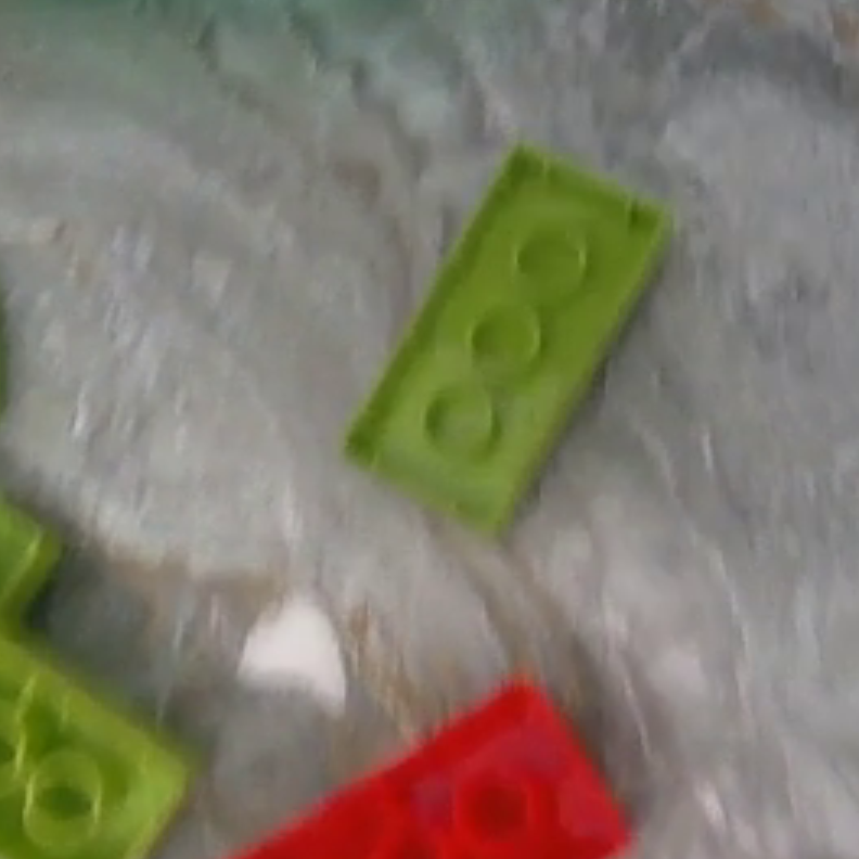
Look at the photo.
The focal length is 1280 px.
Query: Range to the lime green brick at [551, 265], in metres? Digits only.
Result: 0.221
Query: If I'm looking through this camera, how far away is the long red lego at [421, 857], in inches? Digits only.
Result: 7.9
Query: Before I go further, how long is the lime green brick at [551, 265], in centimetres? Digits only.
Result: 6.3
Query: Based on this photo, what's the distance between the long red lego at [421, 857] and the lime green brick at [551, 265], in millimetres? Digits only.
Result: 103
